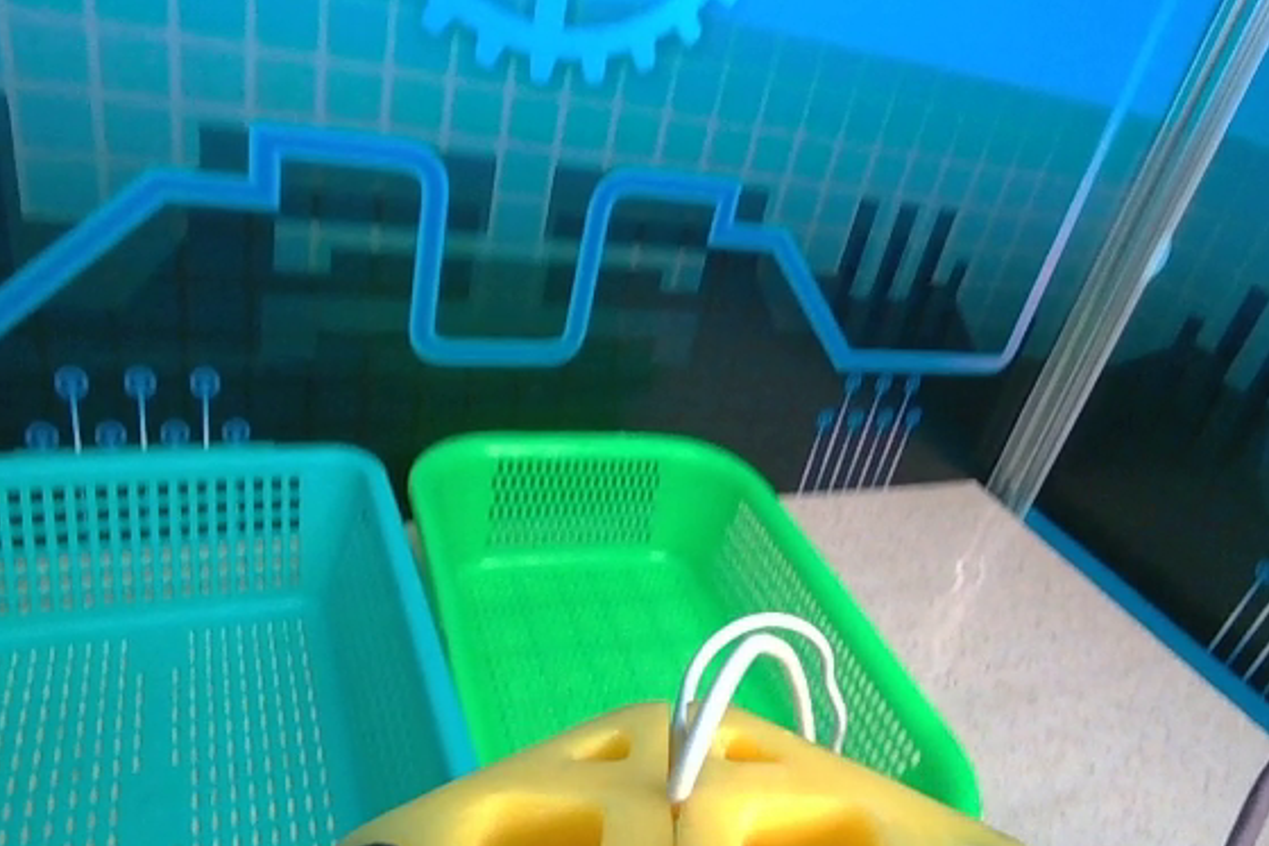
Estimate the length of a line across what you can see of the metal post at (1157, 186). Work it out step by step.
Physical size ≈ 5.2 cm
Opposite edges: (1135, 175), (1188, 202)
Apparent size = √((1188 - 1135)² + (202 - 175)²) = 59 px
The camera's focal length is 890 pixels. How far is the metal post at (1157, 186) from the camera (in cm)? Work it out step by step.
Distance from the camera = focal length × physical size / apparent size = 890 × 5.2 / 59 = 78.4 cm
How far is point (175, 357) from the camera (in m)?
0.559
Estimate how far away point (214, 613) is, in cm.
56.2
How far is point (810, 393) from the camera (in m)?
0.807
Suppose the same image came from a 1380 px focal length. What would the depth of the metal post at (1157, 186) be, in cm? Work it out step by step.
Distance from the camera = focal length × physical size / apparent size = 1380 × 5.2 / 59 = 121.6 cm
